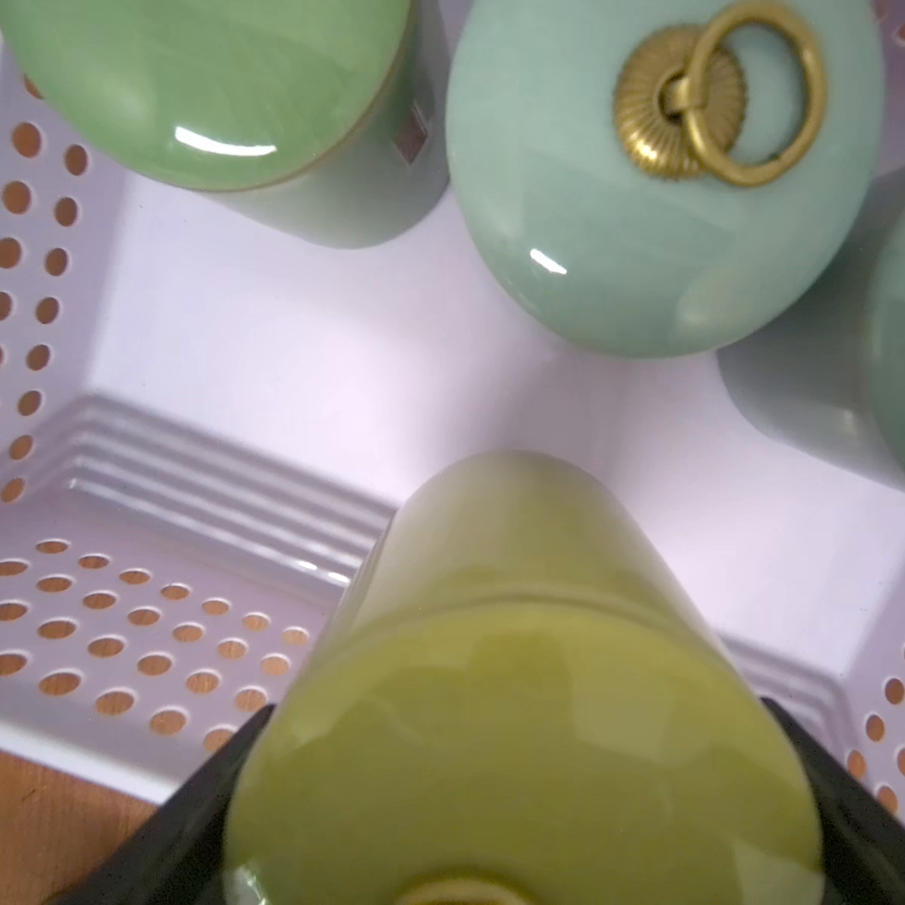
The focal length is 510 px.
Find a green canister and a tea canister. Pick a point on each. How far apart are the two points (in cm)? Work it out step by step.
Green canister: at (268, 105), depth ≈ 9.0 cm
Tea canister: at (666, 136), depth ≈ 8.2 cm
Difference in the image plane ≈ 6.9 cm
Depth difference = 9.0 - 8.2 = 0.8 cm
Total distance = √(difference in the image plane² + depth difference²) = √(6.9² + 0.8²) = 6.9 cm
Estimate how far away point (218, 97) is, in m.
0.089
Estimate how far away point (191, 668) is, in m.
0.152
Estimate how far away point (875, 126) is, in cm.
9.0
